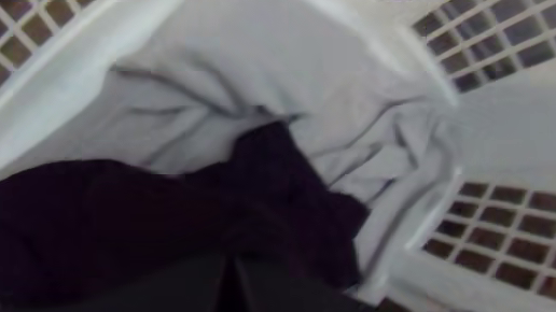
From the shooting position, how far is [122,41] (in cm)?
24.7

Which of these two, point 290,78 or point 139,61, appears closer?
point 139,61

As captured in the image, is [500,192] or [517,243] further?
[500,192]

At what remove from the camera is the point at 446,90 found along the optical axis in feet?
1.026

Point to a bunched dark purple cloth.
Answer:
(103, 214)

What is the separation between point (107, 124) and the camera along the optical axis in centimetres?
23.1

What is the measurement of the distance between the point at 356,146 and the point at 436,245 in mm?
105

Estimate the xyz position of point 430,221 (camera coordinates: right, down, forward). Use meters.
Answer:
(0.132, 0.055, 0.298)

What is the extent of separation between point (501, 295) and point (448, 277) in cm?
4.8

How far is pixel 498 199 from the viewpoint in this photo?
262 mm

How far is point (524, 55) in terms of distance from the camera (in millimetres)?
235

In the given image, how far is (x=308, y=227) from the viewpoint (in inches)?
10.06

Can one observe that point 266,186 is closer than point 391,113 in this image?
Yes

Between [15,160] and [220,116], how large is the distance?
0.154 meters

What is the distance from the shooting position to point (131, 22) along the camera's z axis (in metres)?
0.251

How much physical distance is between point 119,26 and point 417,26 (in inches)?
9.68

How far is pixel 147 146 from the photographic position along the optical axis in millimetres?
237

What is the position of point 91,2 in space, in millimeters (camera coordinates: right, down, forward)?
(-128, -110, 222)
